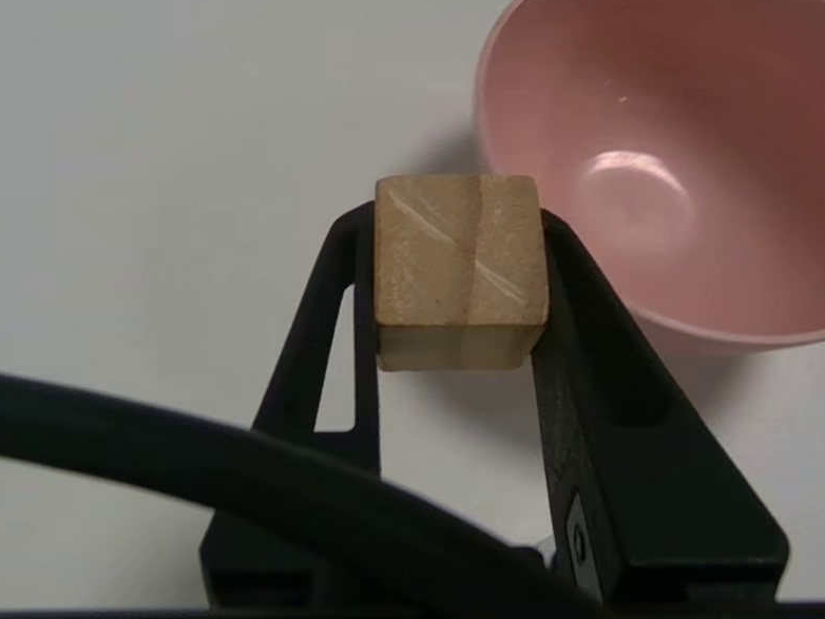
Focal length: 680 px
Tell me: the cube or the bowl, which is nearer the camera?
cube
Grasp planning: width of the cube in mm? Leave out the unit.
32
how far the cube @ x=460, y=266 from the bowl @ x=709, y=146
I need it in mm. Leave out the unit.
196
